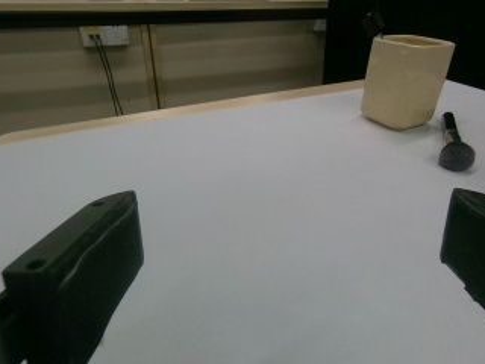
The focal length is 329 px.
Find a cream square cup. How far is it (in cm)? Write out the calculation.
Position in the image: (406, 82)
Opposite edges: (366, 77), (441, 87)
Size in pixels = √((441 - 366)² + (87 - 77)²) = 76 px
Actual size ≈ 9.5 cm
Depth = focal length · actual size / size in pixels = 329 · 9.5 / 76 = 41.1 cm
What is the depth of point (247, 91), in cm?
175.2
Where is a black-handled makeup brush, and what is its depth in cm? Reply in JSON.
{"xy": [455, 143], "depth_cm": 35.1}
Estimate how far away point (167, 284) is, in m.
0.21
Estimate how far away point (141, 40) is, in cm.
137.5
